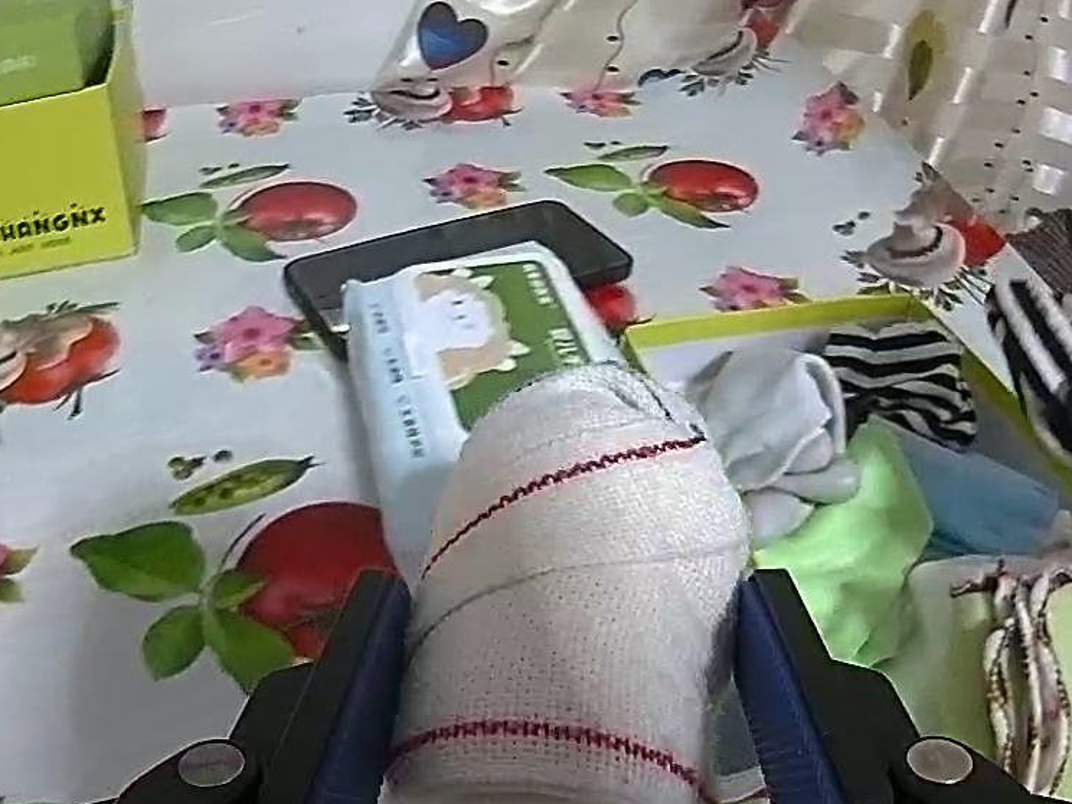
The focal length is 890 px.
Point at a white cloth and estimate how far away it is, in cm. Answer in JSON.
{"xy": [572, 613], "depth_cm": 10.2}
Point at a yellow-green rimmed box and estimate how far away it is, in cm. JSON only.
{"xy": [36, 183], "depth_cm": 37.6}
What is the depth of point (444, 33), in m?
0.558
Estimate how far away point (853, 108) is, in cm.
53.2
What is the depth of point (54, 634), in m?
0.249
